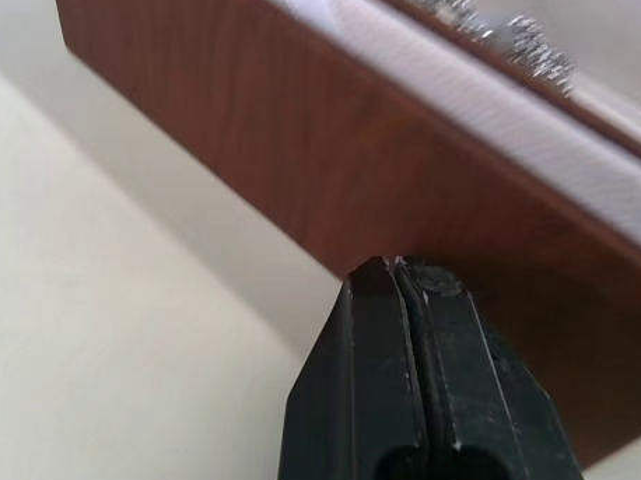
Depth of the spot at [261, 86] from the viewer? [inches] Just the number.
4.0
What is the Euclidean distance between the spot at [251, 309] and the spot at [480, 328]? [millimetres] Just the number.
65
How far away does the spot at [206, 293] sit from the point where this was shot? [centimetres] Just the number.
12.4
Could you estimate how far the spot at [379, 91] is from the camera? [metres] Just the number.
0.084
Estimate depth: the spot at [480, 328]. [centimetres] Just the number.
6.9
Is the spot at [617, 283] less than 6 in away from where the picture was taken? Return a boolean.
true
